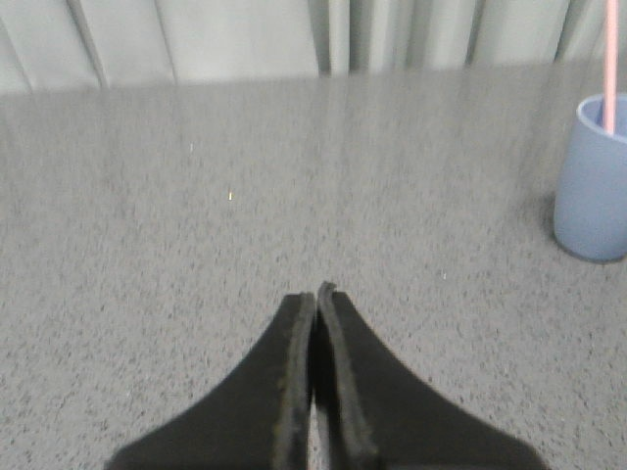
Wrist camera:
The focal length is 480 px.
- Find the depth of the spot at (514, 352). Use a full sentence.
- The range from the camera to the spot at (514, 352) is 30.2 cm.
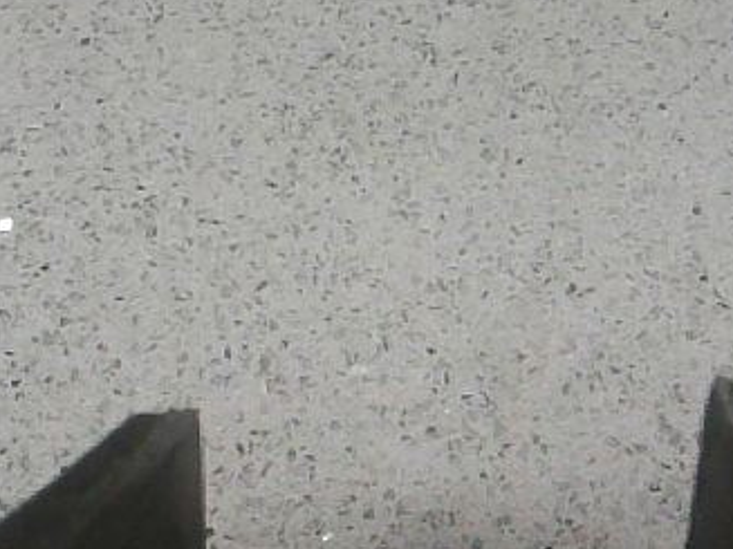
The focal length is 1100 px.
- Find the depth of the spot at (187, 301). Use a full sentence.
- The range from the camera to the spot at (187, 301) is 27.6 cm.
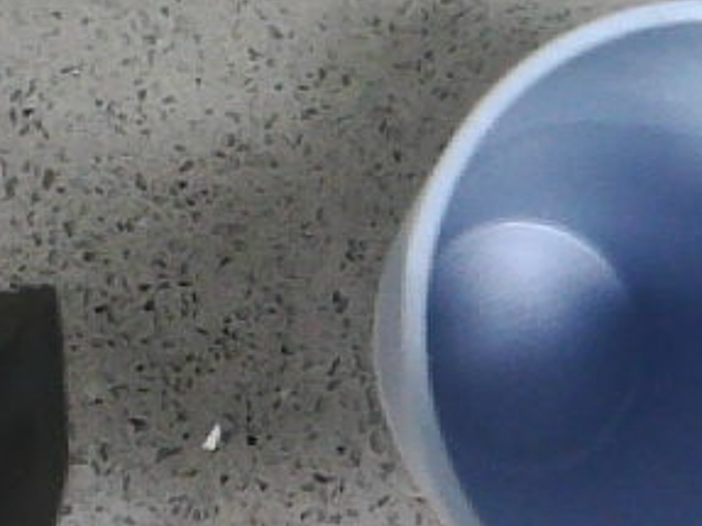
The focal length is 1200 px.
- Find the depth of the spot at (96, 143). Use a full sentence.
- The range from the camera to the spot at (96, 143) is 23.8 cm.
